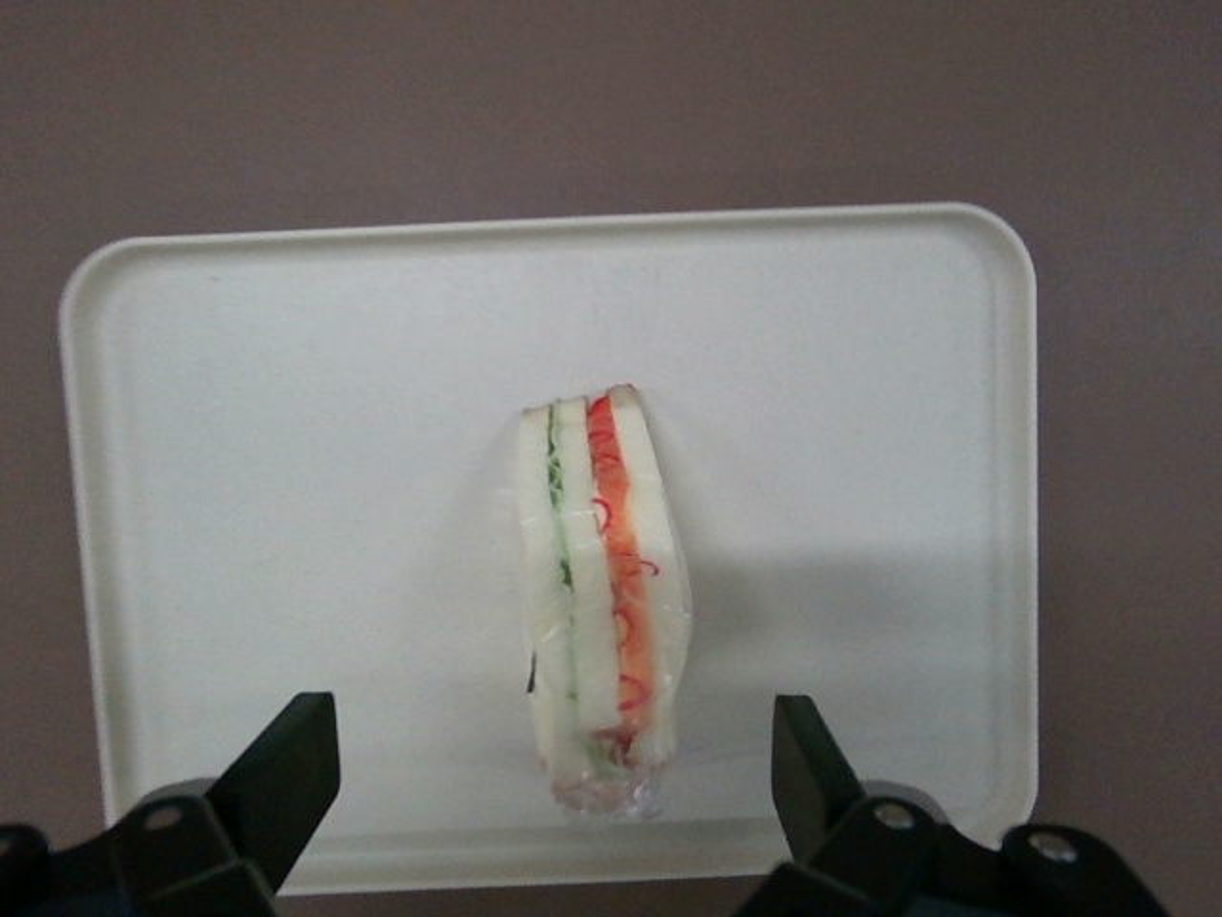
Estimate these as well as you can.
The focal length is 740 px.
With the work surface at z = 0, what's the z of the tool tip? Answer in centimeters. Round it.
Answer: 14
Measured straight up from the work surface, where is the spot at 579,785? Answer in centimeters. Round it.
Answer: 7
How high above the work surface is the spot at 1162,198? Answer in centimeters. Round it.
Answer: 0
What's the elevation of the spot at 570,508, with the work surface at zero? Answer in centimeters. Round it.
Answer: 5
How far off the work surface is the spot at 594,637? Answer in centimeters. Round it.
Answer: 7
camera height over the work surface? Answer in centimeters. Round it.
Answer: 30
